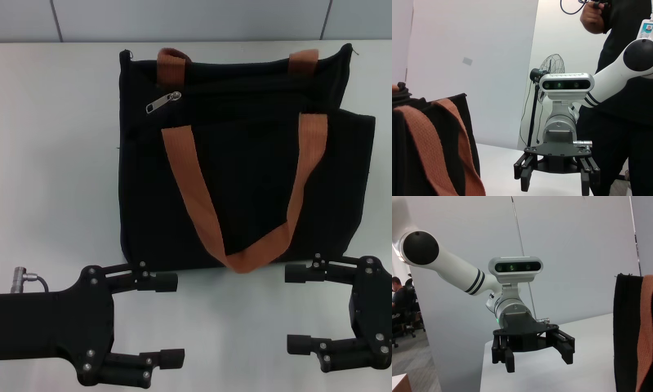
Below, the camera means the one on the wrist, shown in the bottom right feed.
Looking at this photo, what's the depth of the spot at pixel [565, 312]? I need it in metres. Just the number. 0.891
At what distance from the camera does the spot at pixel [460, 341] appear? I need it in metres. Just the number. 0.880
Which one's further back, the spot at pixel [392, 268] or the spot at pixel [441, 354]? spot at pixel [392, 268]
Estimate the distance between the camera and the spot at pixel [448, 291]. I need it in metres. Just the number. 0.856
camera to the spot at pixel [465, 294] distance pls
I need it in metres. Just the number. 0.861
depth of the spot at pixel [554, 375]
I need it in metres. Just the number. 0.507
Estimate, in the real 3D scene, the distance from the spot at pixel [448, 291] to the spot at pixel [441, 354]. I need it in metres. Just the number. 0.229
